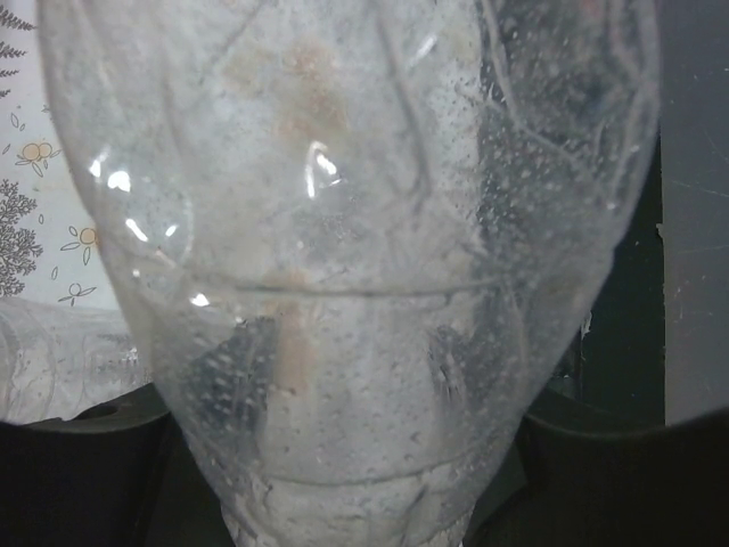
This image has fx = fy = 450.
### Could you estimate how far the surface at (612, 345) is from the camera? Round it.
28 centimetres.

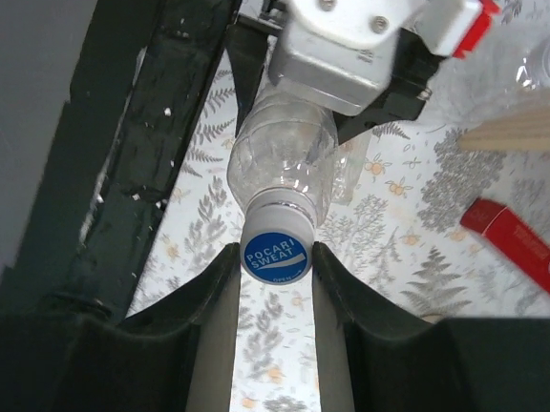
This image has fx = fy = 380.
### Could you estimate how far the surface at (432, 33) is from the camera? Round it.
12 centimetres.

